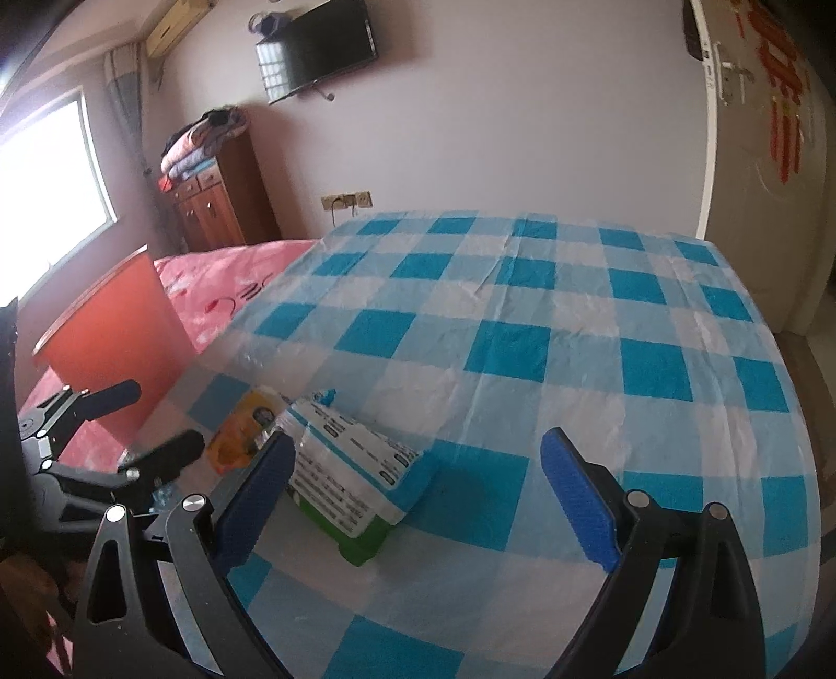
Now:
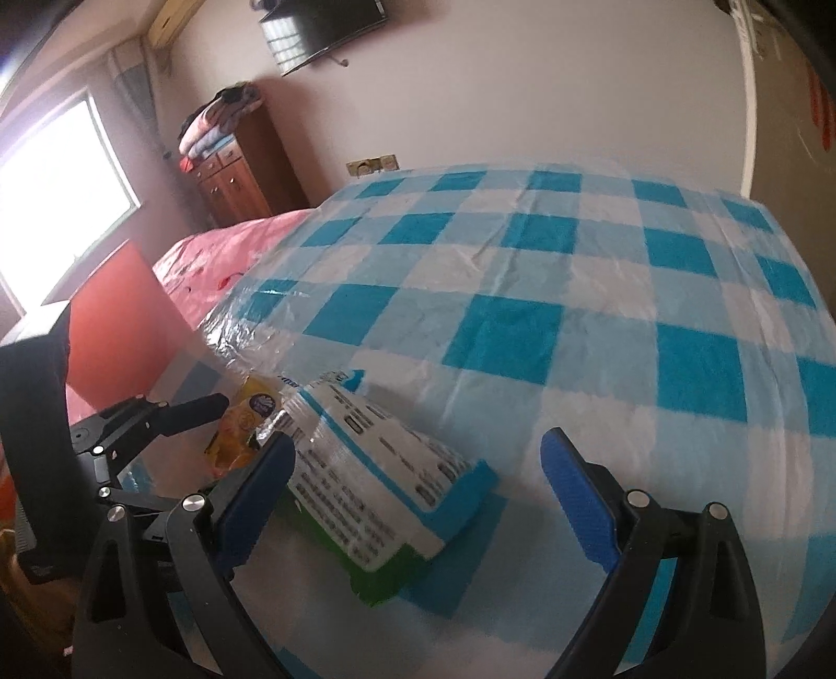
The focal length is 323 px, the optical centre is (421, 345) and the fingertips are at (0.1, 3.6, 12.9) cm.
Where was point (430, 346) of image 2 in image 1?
[453, 357]
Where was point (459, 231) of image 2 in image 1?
[459, 269]
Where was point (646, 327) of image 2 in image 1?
[612, 342]
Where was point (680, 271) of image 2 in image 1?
[637, 301]
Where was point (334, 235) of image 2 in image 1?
[344, 267]
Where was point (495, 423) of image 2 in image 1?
[511, 410]
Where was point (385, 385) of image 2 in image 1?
[418, 389]
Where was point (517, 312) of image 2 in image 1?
[516, 333]
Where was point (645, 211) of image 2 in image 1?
[609, 255]
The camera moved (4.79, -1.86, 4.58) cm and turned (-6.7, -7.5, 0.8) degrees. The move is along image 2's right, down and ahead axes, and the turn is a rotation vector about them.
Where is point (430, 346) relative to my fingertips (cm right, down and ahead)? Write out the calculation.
Match in image 1: (453, 357)
Lens distortion: small
Corrected for the turn = (453, 357) rotated by (6.7, 7.5, -0.8) degrees = (497, 318)
Shift in x = 497 - 430 = 67 px
Pixels from centre = 497 - 421 = 76 px
Depth = (focal length × move right - pixels from centre × move ahead) / shift = (323 × 4.79 - 76 × 4.58) / 67 = (1547.17 - 348.08) / 67 = 1199.09 / 67 = 17.9 cm
Right of the camera = (x - centre x) × depth / focal length = (430 - 421) × 17.9 / 323 = 0.5 cm
Down from the camera = (y - centre y) × depth / focal length = (346 - 345) × 17.9 / 323 = 0.1 cm
Offset = (right, down, depth) - fingertips = (0.5, 0.1, 17.9) - (0.1, 3.6, 12.9) = (0.4, -3.5, 5.0) cm
Between the fingers? no
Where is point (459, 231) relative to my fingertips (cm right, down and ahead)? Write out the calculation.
Match in image 1: (459, 269)
Lens distortion: small
Corrected for the turn = (459, 269) rotated by (6.7, 7.5, -0.8) degrees = (504, 224)
Shift in x = 504 - 459 = 45 px
Pixels from centre = 504 - 421 = 83 px
Depth = (focal length × move right - pixels from centre × move ahead) / shift = (323 × 4.79 - 83 × 4.58) / 45 = (1547.17 - 380.14) / 45 = 1167.03 / 45 = 25.9 cm
Right of the camera ≈ 3.2 cm
Down from the camera ≈ -9.7 cm
Offset = (right, down, depth) - fingertips = (3.2, -9.7, 25.9) - (0.1, 3.6, 12.9) = (3.1, -13.3, 13.0) cm
Between the fingers? no
